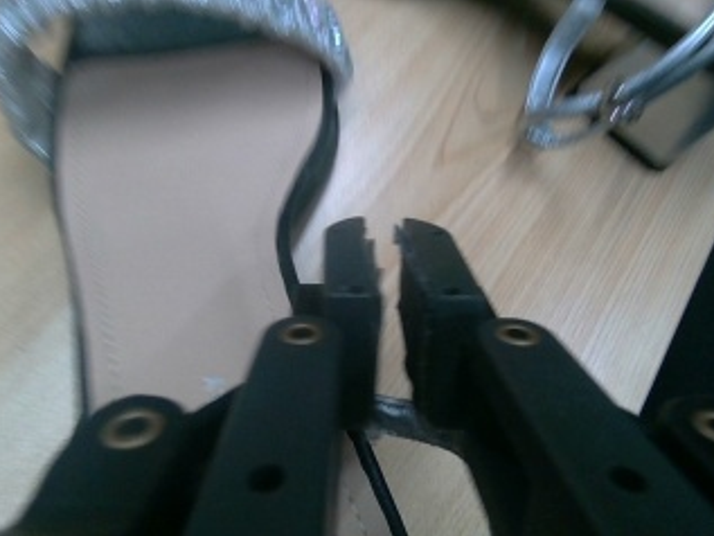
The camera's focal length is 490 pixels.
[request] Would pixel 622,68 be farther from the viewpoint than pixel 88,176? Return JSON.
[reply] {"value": true}
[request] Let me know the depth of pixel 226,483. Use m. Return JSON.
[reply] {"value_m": 0.050}
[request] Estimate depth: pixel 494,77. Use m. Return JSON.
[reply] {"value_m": 0.196}
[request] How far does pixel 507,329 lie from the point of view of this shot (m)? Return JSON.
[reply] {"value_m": 0.076}
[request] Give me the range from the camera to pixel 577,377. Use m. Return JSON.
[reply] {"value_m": 0.065}
